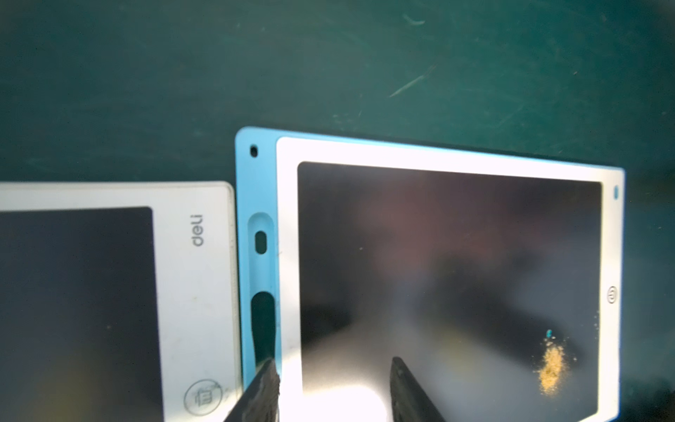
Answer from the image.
Question: Which of the gripper's sides, left or right, faces away from the blue-framed tablet seen at (444, 258) from the wrist camera's view?
A. right
B. left
Answer: B

Question: Suppose I rotate this shot 90° counterclockwise to make it portrait. Will the blue-framed tablet seen at (444, 258) sit higher or lower in the frame than the white tablet seen at (120, 304)?
A. lower
B. higher
Answer: B

Question: Suppose you list the objects from nearest to farthest relative to the camera. Is the white tablet seen at (120, 304) listed later than the blue-framed tablet seen at (444, 258)?
A. yes
B. no
Answer: B

Question: Is 'go left' good advice for getting the gripper to the white tablet seen at (120, 304), judging by the camera view?
A. no
B. yes
Answer: B

